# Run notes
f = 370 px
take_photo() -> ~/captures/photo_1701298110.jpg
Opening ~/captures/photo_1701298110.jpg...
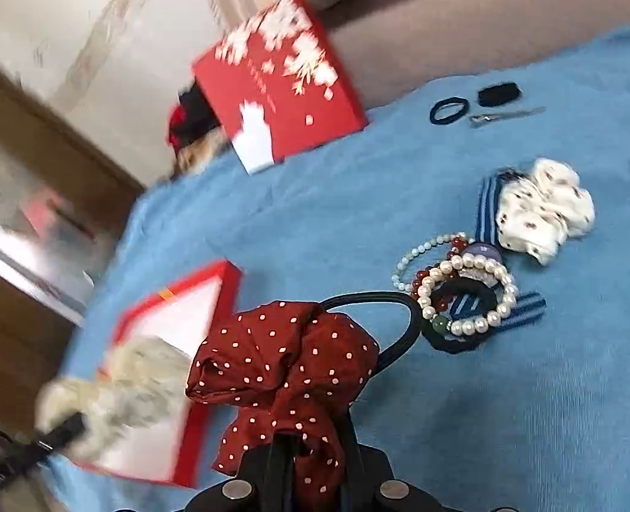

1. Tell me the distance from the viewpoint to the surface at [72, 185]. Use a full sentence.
From where the picture was taken, the surface at [72, 185] is about 42.9 in away.
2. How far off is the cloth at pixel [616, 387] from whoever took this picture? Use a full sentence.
Relative to the camera, the cloth at pixel [616, 387] sits at a depth of 5.2 in.
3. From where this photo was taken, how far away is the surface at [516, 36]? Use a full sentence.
The camera is separated from the surface at [516, 36] by 15.1 in.
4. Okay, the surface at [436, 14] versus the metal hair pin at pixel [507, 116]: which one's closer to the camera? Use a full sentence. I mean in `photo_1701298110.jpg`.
Weighing the surface at [436, 14] against the metal hair pin at pixel [507, 116] for camera distance, the nearer is the metal hair pin at pixel [507, 116].
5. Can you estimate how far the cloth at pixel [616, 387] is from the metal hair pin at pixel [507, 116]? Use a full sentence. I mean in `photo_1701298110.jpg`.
Between the metal hair pin at pixel [507, 116] and the cloth at pixel [616, 387], the distance is 11.1 in.
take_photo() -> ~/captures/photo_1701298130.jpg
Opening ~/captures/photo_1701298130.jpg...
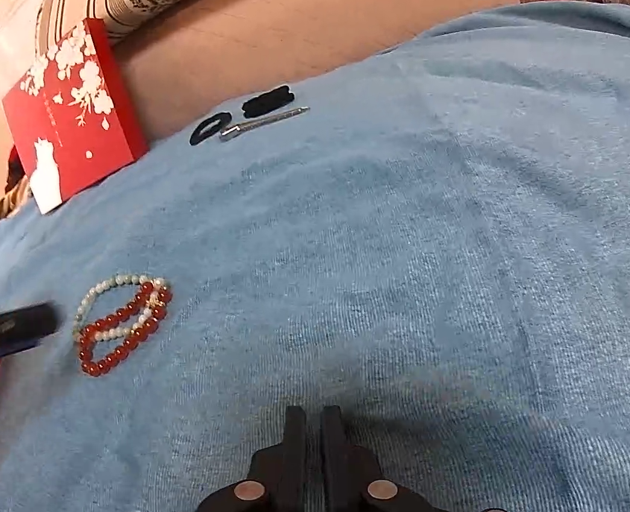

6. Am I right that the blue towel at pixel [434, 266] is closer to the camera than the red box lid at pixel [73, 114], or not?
Yes
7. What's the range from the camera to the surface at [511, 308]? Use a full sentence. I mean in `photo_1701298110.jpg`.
The camera is separated from the surface at [511, 308] by 7.7 in.
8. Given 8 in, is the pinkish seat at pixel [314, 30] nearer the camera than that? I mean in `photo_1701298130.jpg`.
No
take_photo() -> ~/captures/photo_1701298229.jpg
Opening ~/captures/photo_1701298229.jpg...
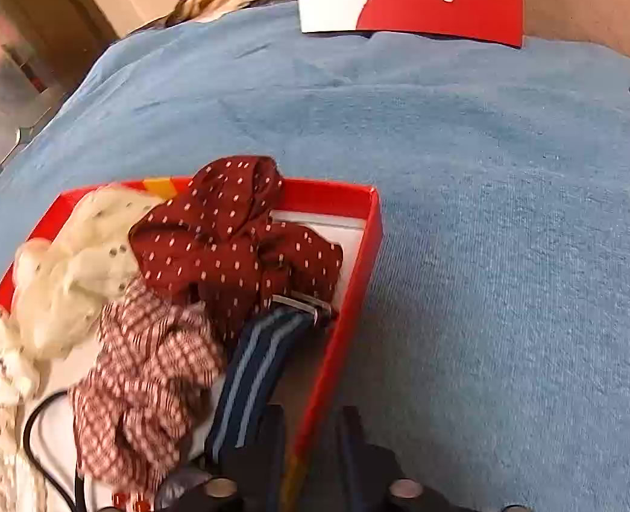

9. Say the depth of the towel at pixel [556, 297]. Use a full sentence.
In this image, the depth of the towel at pixel [556, 297] is roughly 5.2 in.
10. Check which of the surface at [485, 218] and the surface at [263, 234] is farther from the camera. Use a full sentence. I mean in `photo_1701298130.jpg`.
Seen from the camera, of the surface at [485, 218] and the surface at [263, 234] the further one is the surface at [263, 234].
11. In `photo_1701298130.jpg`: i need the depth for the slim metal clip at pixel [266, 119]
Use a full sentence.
The distance from the camera to the slim metal clip at pixel [266, 119] is 12.3 in.
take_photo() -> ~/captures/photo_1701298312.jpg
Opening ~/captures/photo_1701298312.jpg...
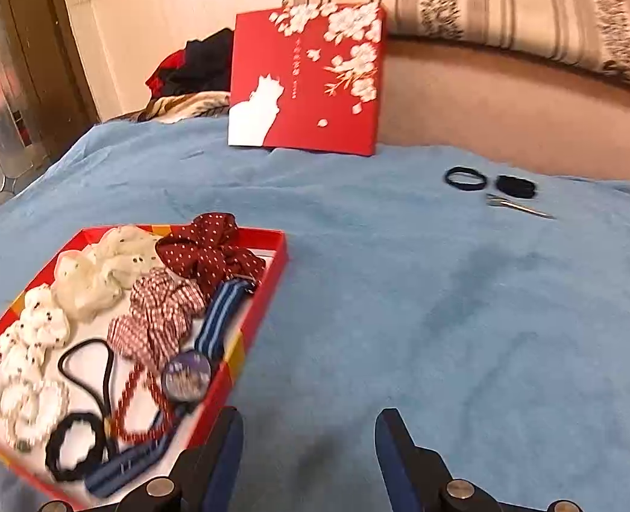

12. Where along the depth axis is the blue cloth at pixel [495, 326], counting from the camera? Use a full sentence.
From the viewpoint of this photo, the blue cloth at pixel [495, 326] is 10.1 in away.
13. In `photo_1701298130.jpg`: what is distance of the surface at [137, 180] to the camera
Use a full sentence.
The surface at [137, 180] appears at a camera distance of 14.1 in.
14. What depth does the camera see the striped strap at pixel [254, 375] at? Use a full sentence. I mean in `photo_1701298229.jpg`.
The striped strap at pixel [254, 375] has a depth from the camera of 4.5 in.
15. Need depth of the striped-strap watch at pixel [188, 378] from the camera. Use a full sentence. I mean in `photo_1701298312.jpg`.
The z-distance from the camera to the striped-strap watch at pixel [188, 378] is 9.0 in.
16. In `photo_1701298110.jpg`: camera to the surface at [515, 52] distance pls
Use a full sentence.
The z-distance from the camera to the surface at [515, 52] is 15.8 in.
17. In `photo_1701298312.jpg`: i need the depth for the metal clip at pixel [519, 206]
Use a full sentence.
Along the camera's viewing axis, the metal clip at pixel [519, 206] is 14.9 in out.
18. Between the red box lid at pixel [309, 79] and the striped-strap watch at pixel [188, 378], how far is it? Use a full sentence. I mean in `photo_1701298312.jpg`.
The estimated distance from the red box lid at pixel [309, 79] to the striped-strap watch at pixel [188, 378] is 17.3 in.
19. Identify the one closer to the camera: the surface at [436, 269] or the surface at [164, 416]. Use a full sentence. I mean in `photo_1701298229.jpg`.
In the depth comparison of the surface at [436, 269] and the surface at [164, 416], the closer one is the surface at [164, 416].
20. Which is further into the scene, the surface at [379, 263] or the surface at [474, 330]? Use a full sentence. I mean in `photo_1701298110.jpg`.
Depth comparison of the surface at [379, 263] and the surface at [474, 330]: the farther is the surface at [379, 263].
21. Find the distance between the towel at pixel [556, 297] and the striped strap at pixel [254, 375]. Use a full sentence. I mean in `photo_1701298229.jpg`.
As the crow flies, the towel at pixel [556, 297] to the striped strap at pixel [254, 375] is 4.9 in.
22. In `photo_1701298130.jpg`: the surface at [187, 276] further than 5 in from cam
Yes
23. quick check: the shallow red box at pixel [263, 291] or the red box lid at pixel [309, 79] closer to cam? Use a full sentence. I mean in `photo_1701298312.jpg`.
Between the red box lid at pixel [309, 79] and the shallow red box at pixel [263, 291], the nearer to the camera turns out to be the shallow red box.
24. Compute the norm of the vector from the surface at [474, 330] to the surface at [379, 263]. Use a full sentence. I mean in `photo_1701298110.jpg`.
Measured in 3D, the distance from the surface at [474, 330] to the surface at [379, 263] is 4.2 in.
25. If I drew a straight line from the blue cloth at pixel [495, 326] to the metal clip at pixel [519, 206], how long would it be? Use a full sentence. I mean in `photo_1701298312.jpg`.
Between the blue cloth at pixel [495, 326] and the metal clip at pixel [519, 206], the distance is 7.5 in.
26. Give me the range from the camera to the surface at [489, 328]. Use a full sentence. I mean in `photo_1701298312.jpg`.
Relative to the camera, the surface at [489, 328] sits at a depth of 10.1 in.
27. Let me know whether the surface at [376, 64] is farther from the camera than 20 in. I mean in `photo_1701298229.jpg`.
No
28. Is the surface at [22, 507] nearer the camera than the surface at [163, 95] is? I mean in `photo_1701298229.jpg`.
Yes
